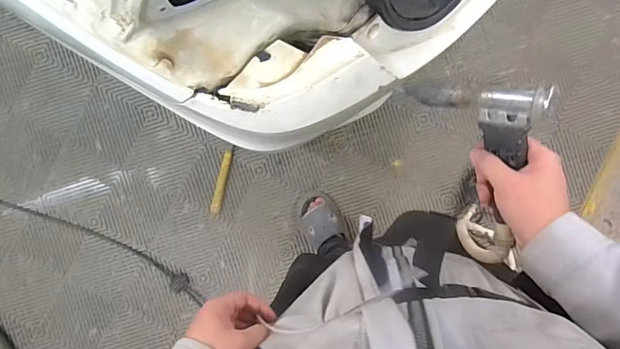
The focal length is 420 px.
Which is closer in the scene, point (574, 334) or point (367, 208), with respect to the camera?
point (574, 334)

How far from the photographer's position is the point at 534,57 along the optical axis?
123.1 centimetres

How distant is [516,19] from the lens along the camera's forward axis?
1.215 metres

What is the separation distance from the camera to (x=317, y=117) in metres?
0.623

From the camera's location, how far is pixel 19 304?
104.6 centimetres

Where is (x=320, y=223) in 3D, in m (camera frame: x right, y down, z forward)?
(0.032, 0.141, 1.206)

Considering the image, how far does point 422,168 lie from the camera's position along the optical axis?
127.1cm

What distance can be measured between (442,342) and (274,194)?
98.5 centimetres

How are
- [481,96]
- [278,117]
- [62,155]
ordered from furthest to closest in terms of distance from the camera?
[62,155]
[278,117]
[481,96]

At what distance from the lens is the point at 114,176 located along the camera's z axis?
3.789 ft

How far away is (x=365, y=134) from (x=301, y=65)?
27.35 inches

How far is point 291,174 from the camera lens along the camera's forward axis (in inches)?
48.79

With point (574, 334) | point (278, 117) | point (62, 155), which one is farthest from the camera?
point (62, 155)

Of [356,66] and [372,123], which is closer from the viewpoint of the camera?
[356,66]

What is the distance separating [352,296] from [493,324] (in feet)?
0.486

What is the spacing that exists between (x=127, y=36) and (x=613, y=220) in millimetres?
1379

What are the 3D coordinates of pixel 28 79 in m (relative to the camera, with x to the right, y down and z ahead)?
(-0.736, -0.247, 1.088)

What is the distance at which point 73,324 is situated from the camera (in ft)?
3.606

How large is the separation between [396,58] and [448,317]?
47.8 cm

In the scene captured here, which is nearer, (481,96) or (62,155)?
(481,96)

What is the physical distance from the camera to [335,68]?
591 millimetres

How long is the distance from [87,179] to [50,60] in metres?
0.321

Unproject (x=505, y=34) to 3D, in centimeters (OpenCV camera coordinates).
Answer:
(57.5, -41.1, 122.6)
